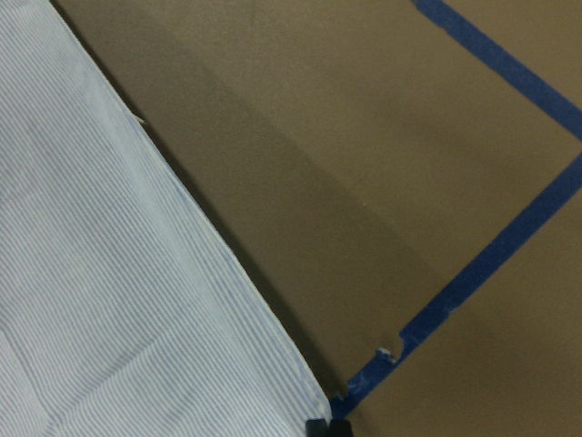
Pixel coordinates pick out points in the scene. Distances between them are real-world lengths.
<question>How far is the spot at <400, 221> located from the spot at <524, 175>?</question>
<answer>Around 57 mm.</answer>
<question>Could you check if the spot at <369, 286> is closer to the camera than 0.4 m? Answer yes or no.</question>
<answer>Yes.</answer>
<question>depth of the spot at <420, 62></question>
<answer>Around 198 mm.</answer>
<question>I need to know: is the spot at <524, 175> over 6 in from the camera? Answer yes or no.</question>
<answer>Yes.</answer>
